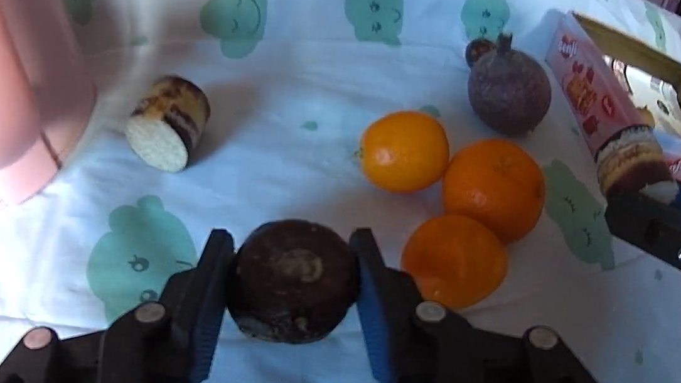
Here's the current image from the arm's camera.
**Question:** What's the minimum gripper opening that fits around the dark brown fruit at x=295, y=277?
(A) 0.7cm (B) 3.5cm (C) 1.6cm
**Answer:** B

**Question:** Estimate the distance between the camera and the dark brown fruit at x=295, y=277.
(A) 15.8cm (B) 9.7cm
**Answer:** B

